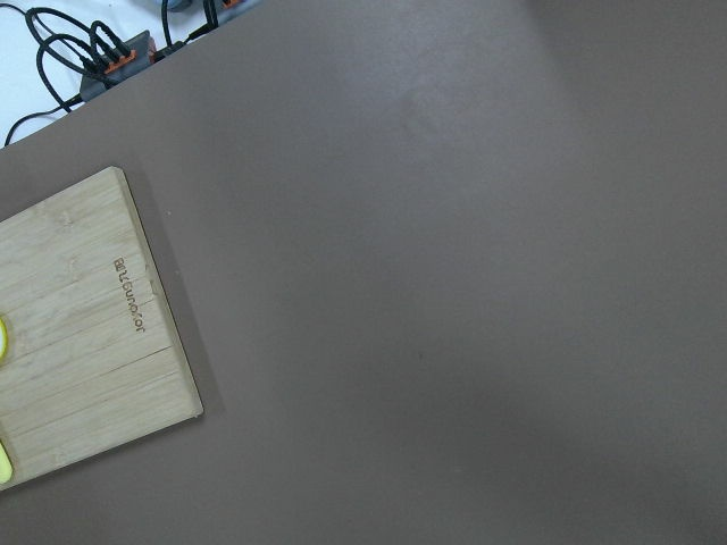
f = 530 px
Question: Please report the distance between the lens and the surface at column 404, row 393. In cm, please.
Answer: 42.9cm.

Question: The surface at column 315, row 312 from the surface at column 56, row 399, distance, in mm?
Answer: 255mm.

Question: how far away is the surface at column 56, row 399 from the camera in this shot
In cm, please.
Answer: 48.0cm.

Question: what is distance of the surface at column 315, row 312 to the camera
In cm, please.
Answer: 44.9cm.

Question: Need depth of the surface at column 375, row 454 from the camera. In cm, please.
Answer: 43.2cm.

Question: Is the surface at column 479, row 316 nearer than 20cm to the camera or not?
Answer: No.

